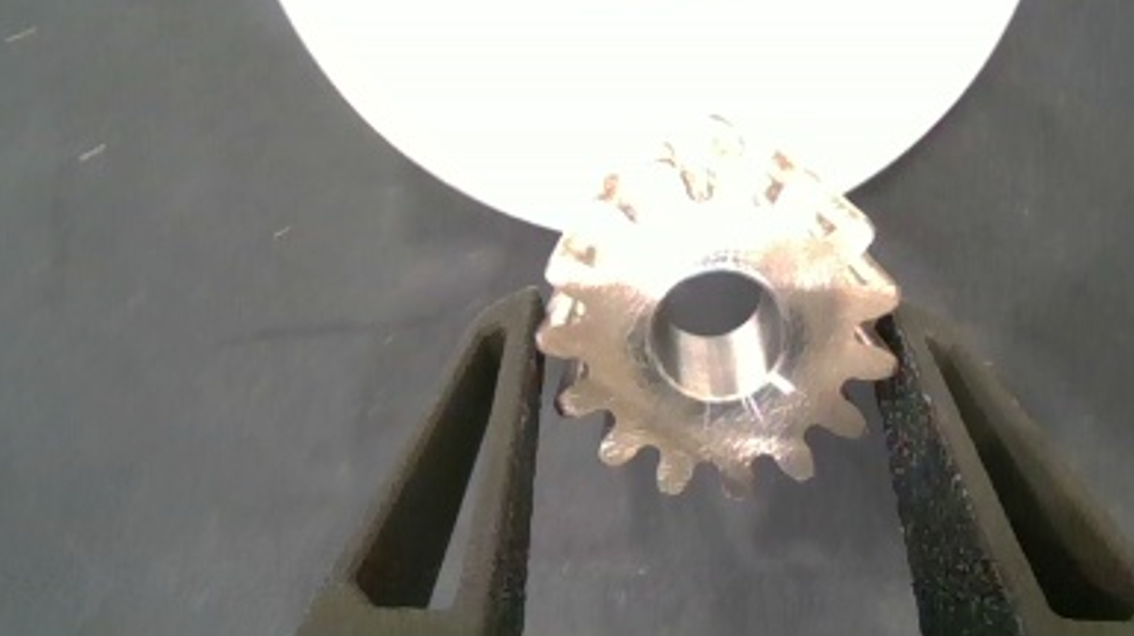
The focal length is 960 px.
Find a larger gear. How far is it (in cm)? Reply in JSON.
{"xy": [717, 396], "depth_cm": 11.3}
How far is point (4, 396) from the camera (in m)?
0.174
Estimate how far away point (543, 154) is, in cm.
17.1
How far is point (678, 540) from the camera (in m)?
0.198
